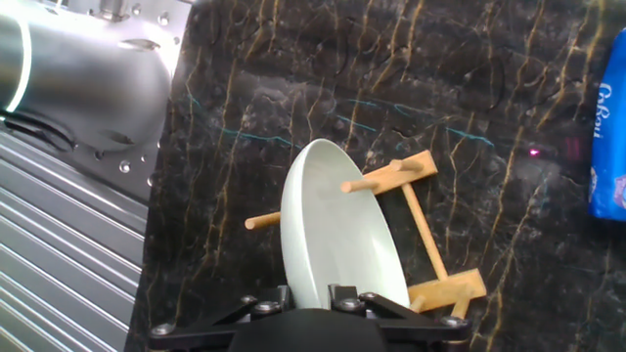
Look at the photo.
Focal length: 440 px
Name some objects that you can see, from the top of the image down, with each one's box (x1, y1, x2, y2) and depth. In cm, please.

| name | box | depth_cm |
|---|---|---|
| stainless steel sink | [0, 0, 191, 351] | 42.7 |
| wooden dish rack | [245, 151, 486, 319] | 39.1 |

